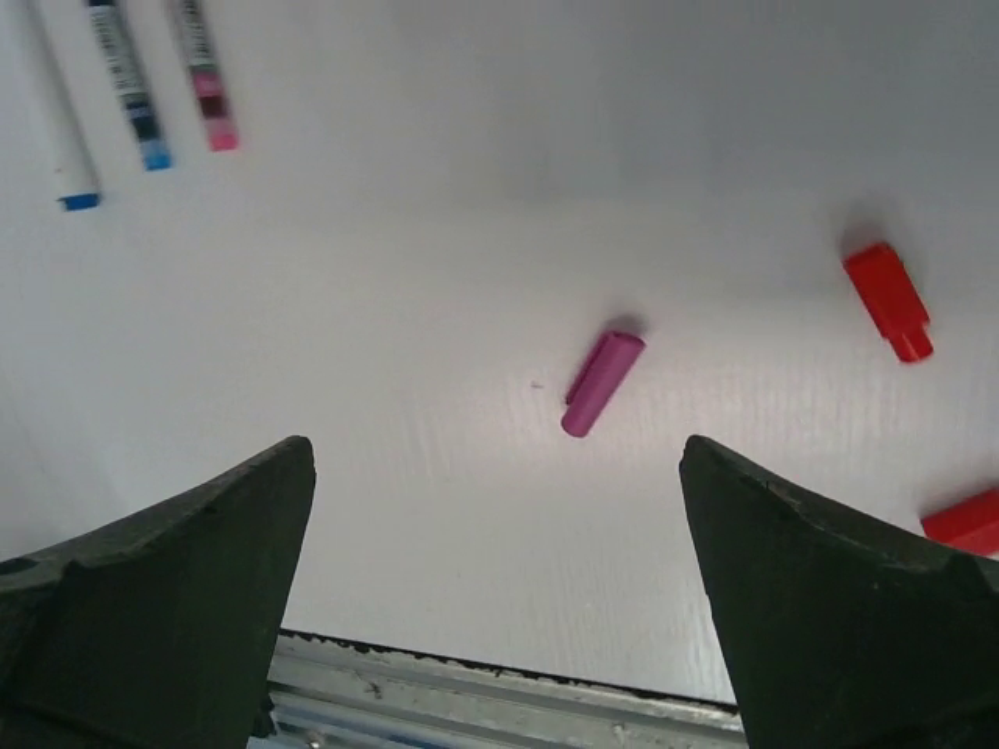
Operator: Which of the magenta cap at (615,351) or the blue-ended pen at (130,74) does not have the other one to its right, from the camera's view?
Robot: The magenta cap.
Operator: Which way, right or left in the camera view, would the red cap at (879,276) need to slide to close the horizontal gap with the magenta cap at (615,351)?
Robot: Left.
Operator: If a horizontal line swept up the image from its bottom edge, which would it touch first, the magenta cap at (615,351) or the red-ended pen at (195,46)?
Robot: The magenta cap.
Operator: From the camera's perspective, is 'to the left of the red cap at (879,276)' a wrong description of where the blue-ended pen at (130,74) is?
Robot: No.
